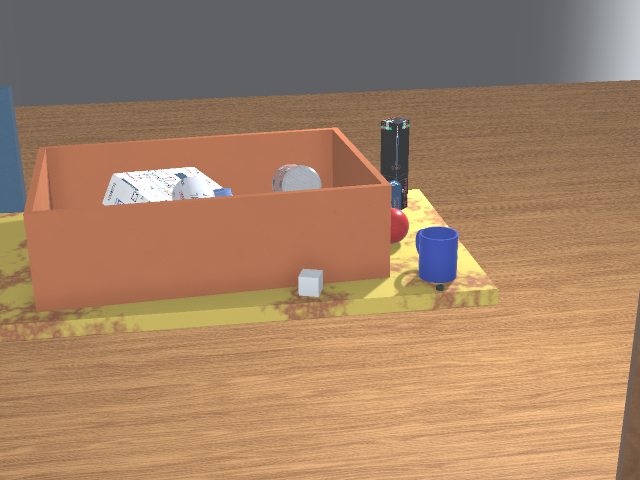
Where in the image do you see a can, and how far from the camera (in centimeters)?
(295,178), 167.9 centimeters

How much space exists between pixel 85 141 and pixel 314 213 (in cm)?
399.6

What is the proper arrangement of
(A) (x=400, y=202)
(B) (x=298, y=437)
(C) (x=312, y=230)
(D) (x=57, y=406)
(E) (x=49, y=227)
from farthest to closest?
(D) (x=57, y=406)
(B) (x=298, y=437)
(A) (x=400, y=202)
(C) (x=312, y=230)
(E) (x=49, y=227)

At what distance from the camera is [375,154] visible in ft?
16.310

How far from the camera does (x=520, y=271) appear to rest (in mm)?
3488

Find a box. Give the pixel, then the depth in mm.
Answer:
[396,153], 1883 mm

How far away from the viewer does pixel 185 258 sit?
5.017 ft

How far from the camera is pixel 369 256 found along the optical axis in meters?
1.601

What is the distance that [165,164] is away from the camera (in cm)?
186.2

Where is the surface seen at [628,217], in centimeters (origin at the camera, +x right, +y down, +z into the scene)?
(134.5, -9.8, 402.1)

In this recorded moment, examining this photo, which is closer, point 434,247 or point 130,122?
point 434,247

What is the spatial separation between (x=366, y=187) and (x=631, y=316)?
6.175 feet

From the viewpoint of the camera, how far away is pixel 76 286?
4.941 feet

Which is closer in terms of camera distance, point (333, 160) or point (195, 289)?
point (195, 289)

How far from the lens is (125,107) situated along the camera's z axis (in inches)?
238.35

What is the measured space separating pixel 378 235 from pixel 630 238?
2.494 m

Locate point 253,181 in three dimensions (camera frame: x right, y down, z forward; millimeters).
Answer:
(-138, -121, 1915)

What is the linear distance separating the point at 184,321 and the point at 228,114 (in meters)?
4.450

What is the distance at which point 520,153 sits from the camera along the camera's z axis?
16.270 ft
